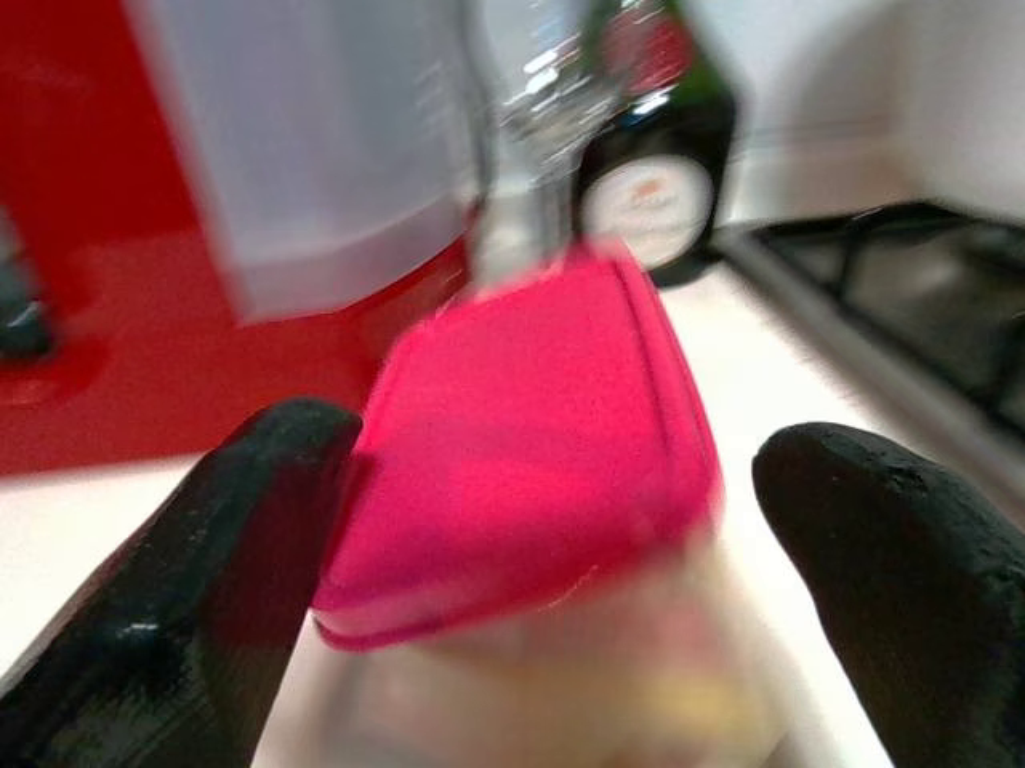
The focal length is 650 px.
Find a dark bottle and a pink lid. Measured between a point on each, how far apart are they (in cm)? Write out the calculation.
Dark bottle: pixel (652, 167), depth ≈ 28.4 cm
Pink lid: pixel (535, 455), depth ≈ 9.8 cm
Gap across the image ≈ 12.0 cm
Depth gap = 28.4 − 9.8 = 18.6 cm
Straight-line distance = √(gap across the image² + depth gap²) = √(12.0² + 18.6²) = 22.1 cm
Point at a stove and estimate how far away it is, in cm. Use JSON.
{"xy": [902, 332], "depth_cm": 23.4}
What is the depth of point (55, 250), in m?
0.18
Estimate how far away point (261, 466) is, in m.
0.07
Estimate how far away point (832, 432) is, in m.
0.09
